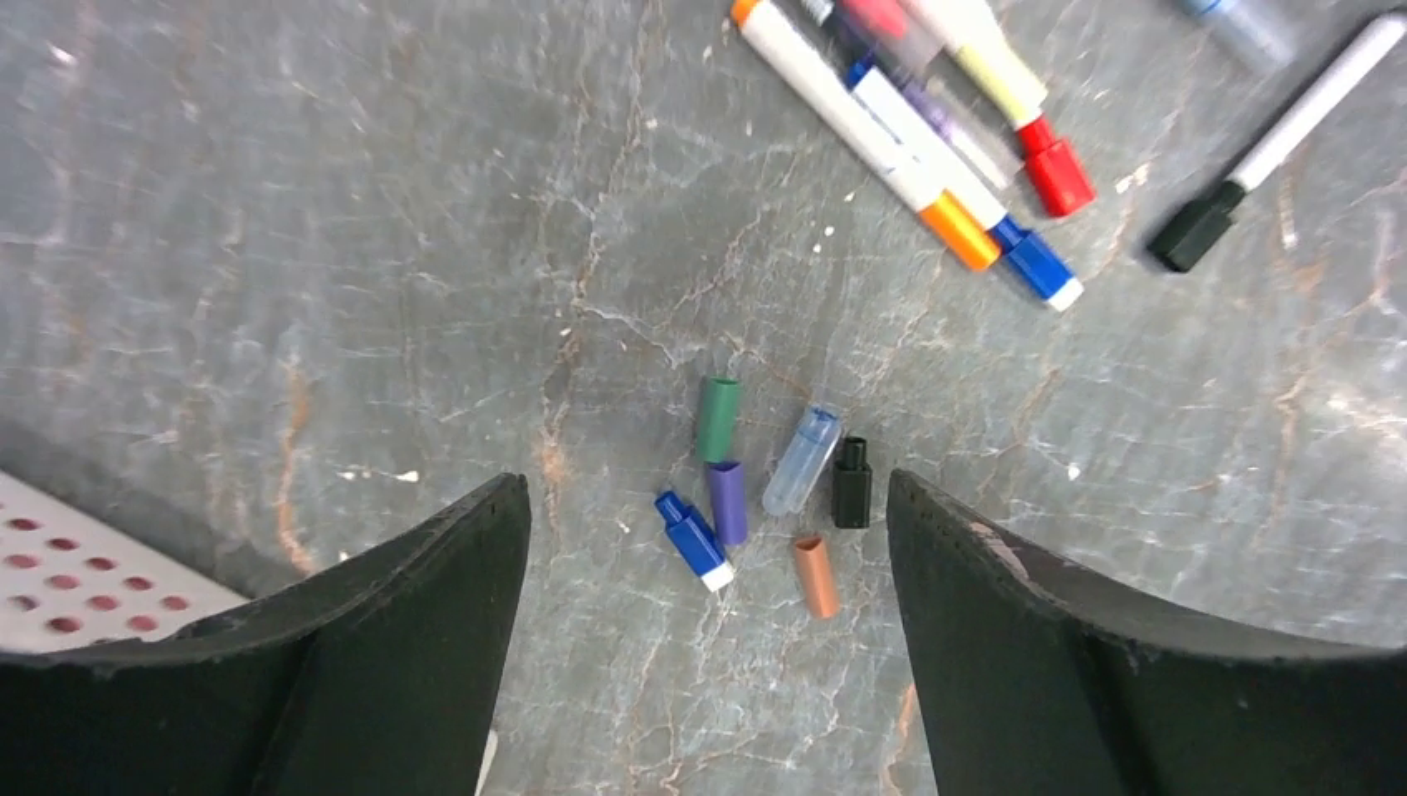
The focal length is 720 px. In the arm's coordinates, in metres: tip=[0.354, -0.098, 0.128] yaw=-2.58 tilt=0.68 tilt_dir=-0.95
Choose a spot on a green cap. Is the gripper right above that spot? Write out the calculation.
Green cap: pixel (725, 388)
Spot straight below the gripper: (722, 388)
Offset right in the image ~ 0.001 m
Offset up in the image ~ -0.001 m
Image right, in the arm's axes = (cos(yaw), sin(yaw)) = (cos(-2.58), sin(-2.58)) = (-0.846, -0.533)
Image up, in the arm's axes = (-sin(yaw), cos(yaw)) = (0.533, -0.846)
Move = offset right * image right + offset up * image up = 0.001 * (-0.846, -0.533) + (-0.001) * (0.533, -0.846) = (-0.001, 0.000) m
New position = tip + move = (0.354, -0.098) + (-0.001, 0.000) = (0.353, -0.098) m
Distance to move = sqrt((-0.001)**2 + 0.000**2) = 0.001 m
Lined up (within 0.02 m)? 0.001 < 0.02, so yes
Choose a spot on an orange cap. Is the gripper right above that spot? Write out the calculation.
Orange cap: pixel (944, 214)
Spot straight below the gripper: (722, 388)
Offset right in the image ~ 0.076 m
Offset up in the image ~ 0.061 m
Image right, in the arm's axes = (cos(yaw), sin(yaw)) = (cos(-2.58), sin(-2.58)) = (-0.846, -0.533)
Image up, in the arm's axes = (-sin(yaw), cos(yaw)) = (0.533, -0.846)
Move = offset right * image right + offset up * image up = 0.076 * (-0.846, -0.533) + 0.061 * (0.533, -0.846) = (-0.032, -0.092) m
New position = tip + move = (0.354, -0.098) + (-0.032, -0.092) = (0.322, -0.190) m
Distance to move = sqrt((-0.032)**2 + (-0.092)**2) = 0.097 m
Lined up (within 0.02 m)? 0.097 >= 0.02, so no
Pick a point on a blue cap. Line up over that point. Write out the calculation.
Blue cap: pixel (1037, 264)
Spot straight below the gripper: (722, 388)
Offset right in the image ~ 0.109 m
Offset up in the image ~ 0.044 m
Image right, in the arm's axes = (cos(yaw), sin(yaw)) = (cos(-2.58), sin(-2.58)) = (-0.846, -0.533)
Image up, in the arm's axes = (-sin(yaw), cos(yaw)) = (0.533, -0.846)
Move = offset right * image right + offset up * image up = 0.109 * (-0.846, -0.533) + 0.044 * (0.533, -0.846) = (-0.069, -0.095) m
New position = tip + move = (0.354, -0.098) + (-0.069, -0.095) = (0.285, -0.193) m
Distance to move = sqrt((-0.069)**2 + (-0.095)**2) = 0.117 m
Lined up already (within 0.02 m)? 0.117 >= 0.02, so no
